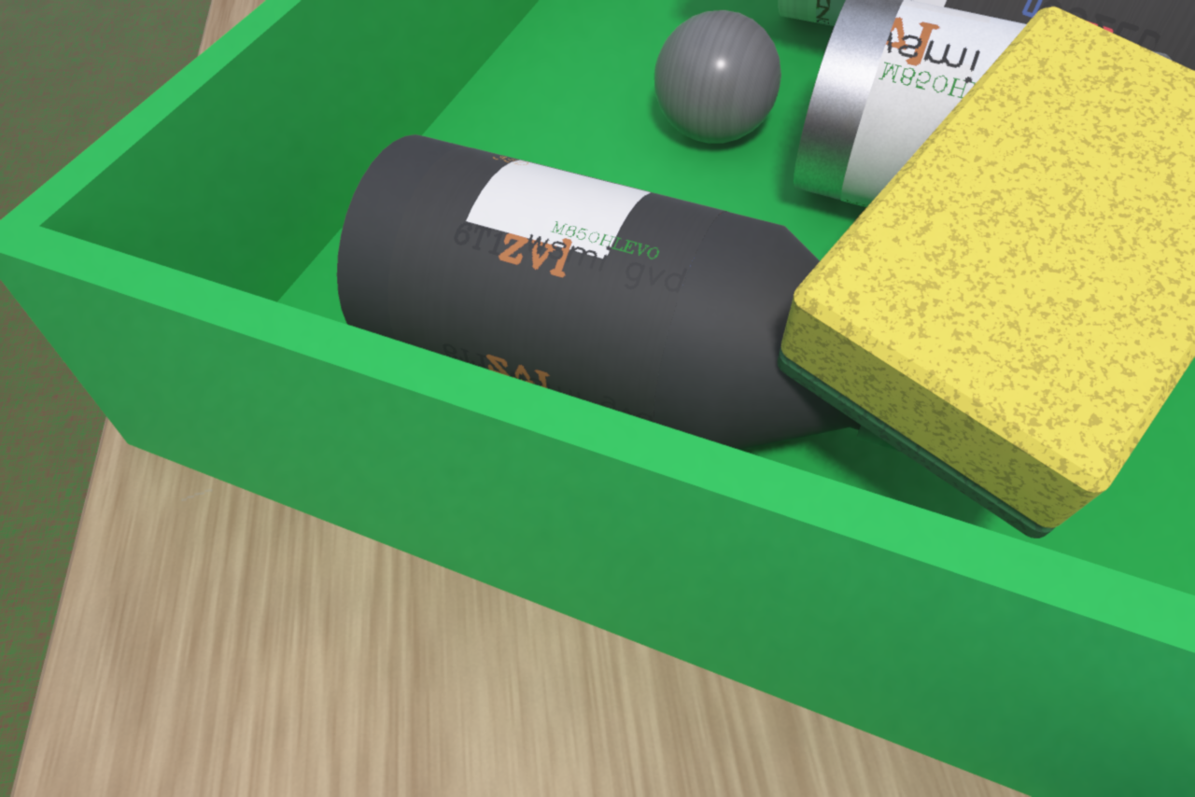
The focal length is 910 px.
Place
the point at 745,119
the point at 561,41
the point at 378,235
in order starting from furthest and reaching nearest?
the point at 561,41, the point at 745,119, the point at 378,235

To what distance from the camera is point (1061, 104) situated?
0.189 m

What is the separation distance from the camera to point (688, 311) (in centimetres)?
20.0

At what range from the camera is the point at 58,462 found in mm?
1227

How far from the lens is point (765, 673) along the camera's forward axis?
7.74 inches

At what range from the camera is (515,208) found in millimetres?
215

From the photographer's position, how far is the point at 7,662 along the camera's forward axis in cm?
105.6

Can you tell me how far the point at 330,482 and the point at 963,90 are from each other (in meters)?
0.194

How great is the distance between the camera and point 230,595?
0.734 feet

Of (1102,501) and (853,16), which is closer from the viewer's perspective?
(1102,501)

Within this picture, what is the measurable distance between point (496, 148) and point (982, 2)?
0.167 m

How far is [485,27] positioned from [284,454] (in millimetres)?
211

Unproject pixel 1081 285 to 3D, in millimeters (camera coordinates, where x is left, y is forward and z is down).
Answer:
(-91, 170, -21)

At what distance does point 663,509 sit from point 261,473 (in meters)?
0.117

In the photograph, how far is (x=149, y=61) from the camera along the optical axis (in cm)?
182.6

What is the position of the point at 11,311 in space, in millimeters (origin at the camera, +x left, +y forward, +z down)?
(907, 1406, -135)

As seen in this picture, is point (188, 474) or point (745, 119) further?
point (745, 119)
